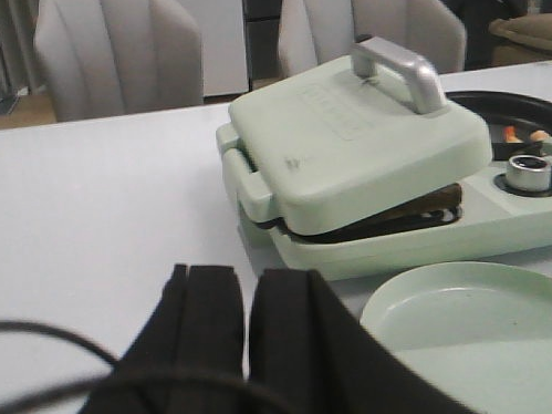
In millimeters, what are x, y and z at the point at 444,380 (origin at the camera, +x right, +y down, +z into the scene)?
(106, 109, 357)

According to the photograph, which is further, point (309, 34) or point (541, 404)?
point (309, 34)

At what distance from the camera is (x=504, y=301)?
422 mm

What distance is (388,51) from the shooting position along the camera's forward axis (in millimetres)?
462

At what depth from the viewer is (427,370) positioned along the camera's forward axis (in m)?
0.365

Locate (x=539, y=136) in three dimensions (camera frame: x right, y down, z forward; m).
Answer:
(0.261, -0.070, 0.552)

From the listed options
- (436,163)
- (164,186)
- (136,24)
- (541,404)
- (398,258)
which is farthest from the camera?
(136,24)

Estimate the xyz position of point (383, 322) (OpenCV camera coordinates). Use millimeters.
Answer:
(77, 83, 400)

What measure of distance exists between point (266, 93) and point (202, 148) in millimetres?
196

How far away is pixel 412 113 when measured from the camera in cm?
43.4

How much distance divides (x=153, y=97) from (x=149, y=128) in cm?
97.1

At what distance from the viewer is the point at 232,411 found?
0.075 m

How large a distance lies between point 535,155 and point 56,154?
58.5 cm

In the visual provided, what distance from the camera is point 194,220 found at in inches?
22.05

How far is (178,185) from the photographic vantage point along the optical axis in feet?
2.088

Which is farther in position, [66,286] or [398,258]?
[66,286]

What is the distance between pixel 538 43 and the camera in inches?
67.72

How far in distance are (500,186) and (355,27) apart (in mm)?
1063

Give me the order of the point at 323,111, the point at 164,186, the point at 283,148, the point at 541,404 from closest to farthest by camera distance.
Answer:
the point at 541,404 → the point at 283,148 → the point at 323,111 → the point at 164,186

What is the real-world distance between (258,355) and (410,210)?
1.132 feet

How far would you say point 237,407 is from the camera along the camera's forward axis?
7.6 centimetres

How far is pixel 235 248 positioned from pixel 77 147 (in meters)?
0.370

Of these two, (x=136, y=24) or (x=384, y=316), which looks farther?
(x=136, y=24)
